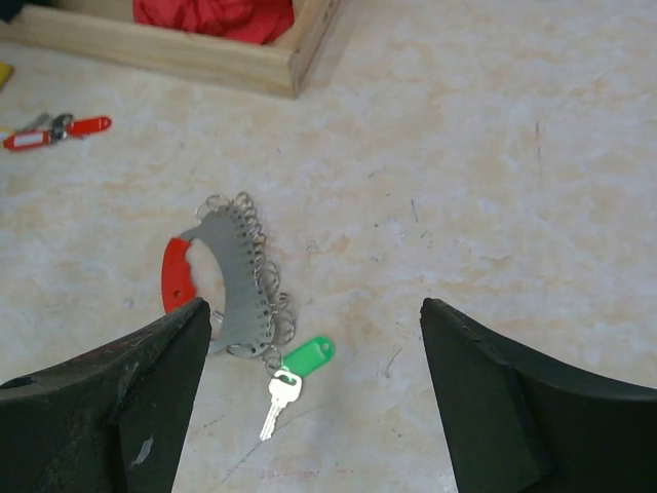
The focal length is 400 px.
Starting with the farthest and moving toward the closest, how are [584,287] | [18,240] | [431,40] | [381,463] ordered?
[431,40], [18,240], [584,287], [381,463]

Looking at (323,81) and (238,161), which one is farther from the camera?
(323,81)

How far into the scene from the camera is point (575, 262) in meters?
0.345

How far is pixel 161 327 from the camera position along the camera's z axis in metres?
0.109

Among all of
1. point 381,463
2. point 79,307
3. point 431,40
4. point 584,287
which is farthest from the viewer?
point 431,40

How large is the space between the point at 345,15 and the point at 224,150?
0.793 feet

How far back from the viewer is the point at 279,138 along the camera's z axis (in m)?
0.424

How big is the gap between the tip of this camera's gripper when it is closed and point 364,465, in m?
0.199

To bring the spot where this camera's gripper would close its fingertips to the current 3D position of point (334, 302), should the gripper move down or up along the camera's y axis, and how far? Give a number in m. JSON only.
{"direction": "down", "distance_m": 0.025}

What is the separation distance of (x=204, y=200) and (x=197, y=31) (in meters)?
0.202

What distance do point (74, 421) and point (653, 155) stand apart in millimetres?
494

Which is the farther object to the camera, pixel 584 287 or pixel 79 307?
pixel 79 307

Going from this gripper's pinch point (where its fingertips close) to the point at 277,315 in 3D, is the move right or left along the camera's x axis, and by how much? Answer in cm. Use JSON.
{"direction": "left", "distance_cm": 3.9}

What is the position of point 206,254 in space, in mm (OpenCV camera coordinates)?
(-112, 4, 372)

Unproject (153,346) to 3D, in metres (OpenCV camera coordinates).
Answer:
(-0.042, 0.023, 0.097)

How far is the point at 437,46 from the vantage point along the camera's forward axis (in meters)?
0.467

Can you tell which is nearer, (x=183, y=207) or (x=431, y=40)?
(x=183, y=207)

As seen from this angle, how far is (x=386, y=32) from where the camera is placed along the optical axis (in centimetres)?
48.3

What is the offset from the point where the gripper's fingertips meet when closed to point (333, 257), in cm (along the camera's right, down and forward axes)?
(0.8, -1.4, 21.3)

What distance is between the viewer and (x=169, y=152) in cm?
42.6

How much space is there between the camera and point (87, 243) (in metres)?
0.385

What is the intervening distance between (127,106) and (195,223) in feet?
0.615

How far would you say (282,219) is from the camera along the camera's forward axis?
382 mm

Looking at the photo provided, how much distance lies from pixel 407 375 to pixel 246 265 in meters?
0.164

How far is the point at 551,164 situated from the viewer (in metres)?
0.389

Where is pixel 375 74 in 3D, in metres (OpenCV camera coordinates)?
(0.053, -0.199, 0.454)

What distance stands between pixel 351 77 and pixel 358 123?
68 millimetres
